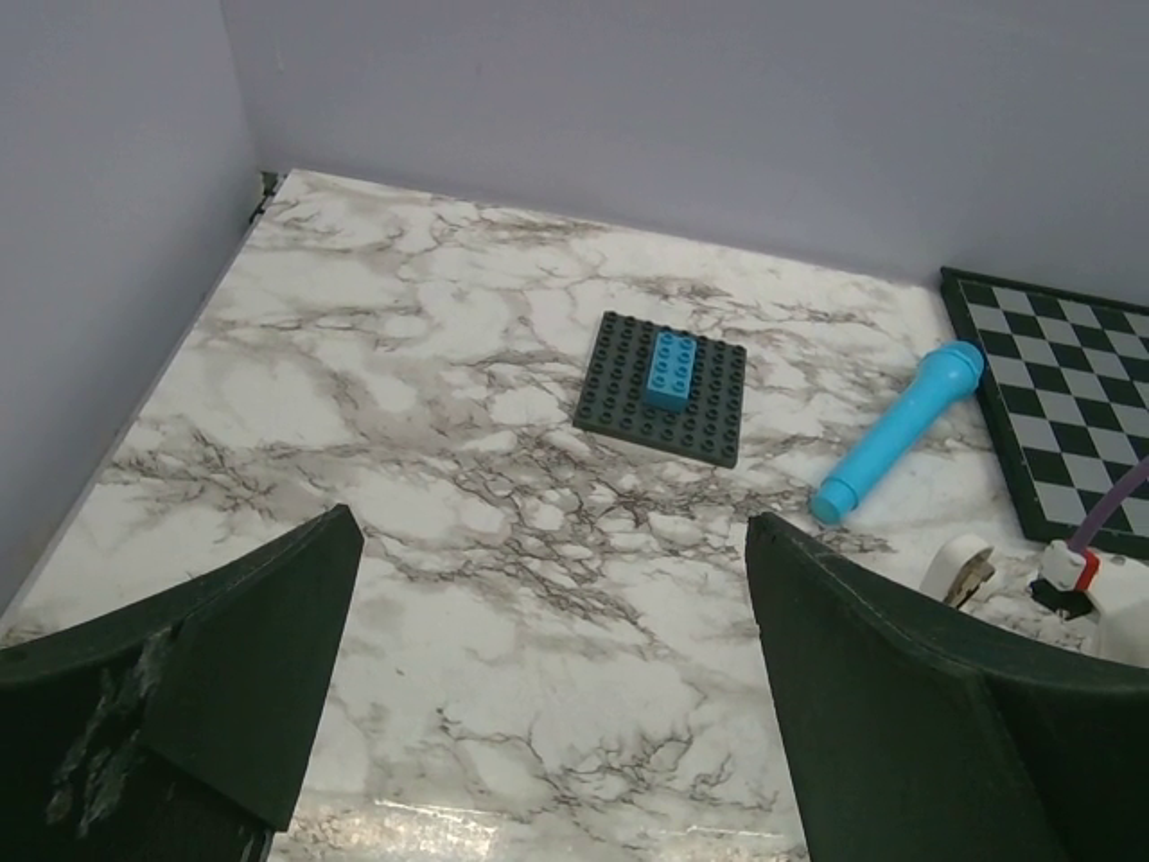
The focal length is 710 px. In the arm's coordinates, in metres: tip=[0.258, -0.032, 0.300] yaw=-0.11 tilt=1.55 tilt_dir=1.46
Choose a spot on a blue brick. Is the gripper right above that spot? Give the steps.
Blue brick: at (672, 367)
Going straight down, the gripper lands at: (486, 812)
Error right in the image ≈ 0.117 m
Error up in the image ≈ 0.311 m
Image right, in the arm's axes = (cos(yaw), sin(yaw)) = (cos(-0.11), sin(-0.11)) = (0.994, -0.110)
Image up, in the arm's axes = (-sin(yaw), cos(yaw)) = (0.110, 0.994)
Move = error right × image right + error up × image up = 0.117 × (0.994, -0.110) + 0.311 × (0.110, 0.994) = (0.151, 0.296) m
Target = tip + move = (0.258, -0.032) + (0.151, 0.296) = (0.409, 0.264) m
Distance to move = √(0.151² + 0.296²) = 0.332 m
Lined up (within 0.02 m)? 0.332 ≥ 0.02, so no
